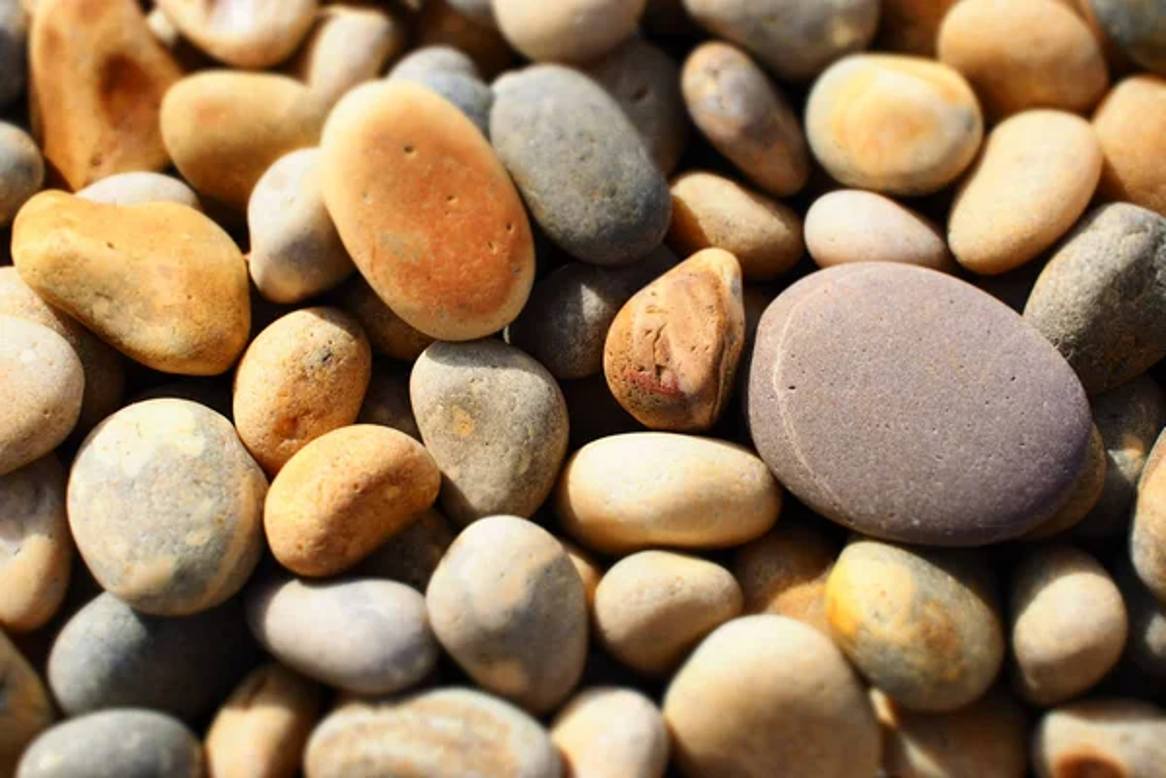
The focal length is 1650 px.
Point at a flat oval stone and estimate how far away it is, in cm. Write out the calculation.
Position in the image: (916, 407)
Opposite edges: (756, 345), (1079, 473)
Size in the image = √((1079 - 756)² + (473 - 345)²) = 347 px
True size ≈ 5.9 cm
Depth = focal length · true size / size in the image = 1650 · 5.9 / 347 = 28.1 cm
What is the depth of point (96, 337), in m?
0.30
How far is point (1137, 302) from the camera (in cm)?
28.9
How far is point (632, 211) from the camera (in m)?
0.29
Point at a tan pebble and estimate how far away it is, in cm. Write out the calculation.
Position in the image: (426, 212)
Opposite edges: (356, 88), (496, 331)
Size in the image = √((496 - 356)² + (331 - 88)²) = 280 px
True size ≈ 4.9 cm
Depth = focal length · true size / size in the image = 1650 · 4.9 / 280 = 28.9 cm
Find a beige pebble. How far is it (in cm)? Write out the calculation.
Position in the image: (1025, 191)
Opposite edges: (964, 265), (1081, 119)
Size in the image = √((1081 - 964)² + (265 - 119)²) = 187 px
True size ≈ 3.4 cm
Depth = focal length · true size / size in the image = 1650 · 3.4 / 187 = 30.0 cm
